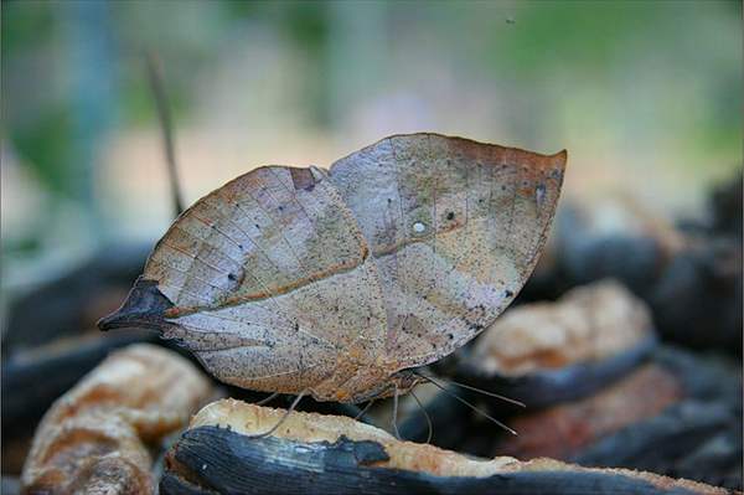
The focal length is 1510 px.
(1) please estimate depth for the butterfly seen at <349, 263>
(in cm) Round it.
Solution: 19
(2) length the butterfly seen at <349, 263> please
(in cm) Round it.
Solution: 6
